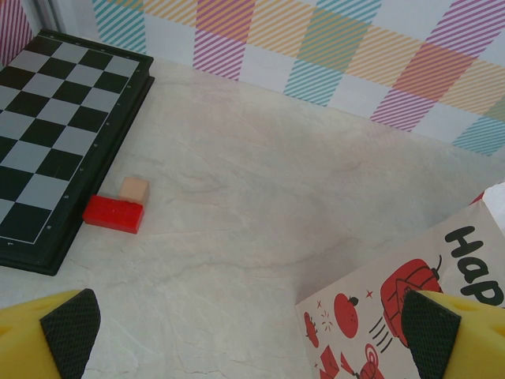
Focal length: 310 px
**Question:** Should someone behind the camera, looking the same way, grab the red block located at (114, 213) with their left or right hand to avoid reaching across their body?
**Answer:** Left

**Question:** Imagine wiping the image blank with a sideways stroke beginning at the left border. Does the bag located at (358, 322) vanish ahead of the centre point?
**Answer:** No

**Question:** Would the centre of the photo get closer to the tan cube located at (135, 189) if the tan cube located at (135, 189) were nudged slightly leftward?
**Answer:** No

